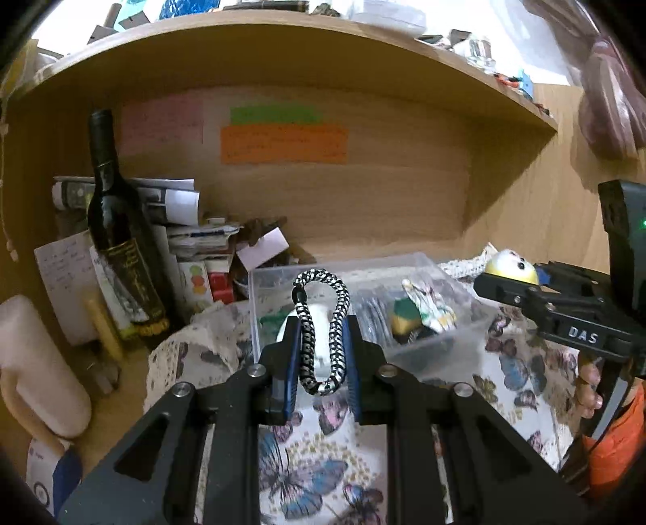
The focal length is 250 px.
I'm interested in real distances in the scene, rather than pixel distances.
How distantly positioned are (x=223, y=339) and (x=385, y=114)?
1.398ft

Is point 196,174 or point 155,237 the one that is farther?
point 196,174

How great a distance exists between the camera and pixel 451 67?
6.41 inches

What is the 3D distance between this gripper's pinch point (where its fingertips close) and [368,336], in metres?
0.102

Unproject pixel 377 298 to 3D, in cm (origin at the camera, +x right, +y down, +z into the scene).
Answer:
(5.4, 3.7, 24.2)

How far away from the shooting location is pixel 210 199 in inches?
14.16

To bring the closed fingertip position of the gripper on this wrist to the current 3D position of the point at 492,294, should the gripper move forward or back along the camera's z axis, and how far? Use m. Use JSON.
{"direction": "forward", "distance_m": 0.020}

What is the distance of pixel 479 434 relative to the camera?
0.045 m

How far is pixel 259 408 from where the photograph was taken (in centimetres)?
6.5

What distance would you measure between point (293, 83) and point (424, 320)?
1.222 feet

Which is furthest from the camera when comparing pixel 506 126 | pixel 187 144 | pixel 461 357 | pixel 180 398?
pixel 506 126

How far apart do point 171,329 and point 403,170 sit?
0.458 metres

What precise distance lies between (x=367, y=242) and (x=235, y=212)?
0.838 feet

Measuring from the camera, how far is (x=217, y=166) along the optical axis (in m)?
0.342

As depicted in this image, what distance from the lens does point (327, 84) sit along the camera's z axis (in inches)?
12.13

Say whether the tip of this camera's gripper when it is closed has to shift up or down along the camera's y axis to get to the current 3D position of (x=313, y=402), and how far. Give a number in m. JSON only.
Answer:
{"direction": "down", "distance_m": 0.104}

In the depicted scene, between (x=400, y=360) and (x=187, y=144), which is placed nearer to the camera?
(x=400, y=360)

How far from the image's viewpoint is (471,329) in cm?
22.7

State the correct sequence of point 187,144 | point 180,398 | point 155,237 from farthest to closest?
point 187,144 > point 155,237 > point 180,398

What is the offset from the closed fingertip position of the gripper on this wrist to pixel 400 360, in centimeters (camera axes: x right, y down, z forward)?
(7.1, 5.6, 7.7)

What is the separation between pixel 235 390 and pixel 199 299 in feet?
0.911

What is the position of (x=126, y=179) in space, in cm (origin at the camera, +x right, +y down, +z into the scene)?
(-20.3, -8.4, 18.6)

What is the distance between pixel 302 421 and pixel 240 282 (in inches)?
8.47

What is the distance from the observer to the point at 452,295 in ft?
0.977

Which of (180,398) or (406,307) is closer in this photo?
(180,398)

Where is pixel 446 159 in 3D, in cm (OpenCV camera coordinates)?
(26.0, -21.4, 44.7)

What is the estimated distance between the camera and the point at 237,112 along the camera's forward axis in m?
0.312
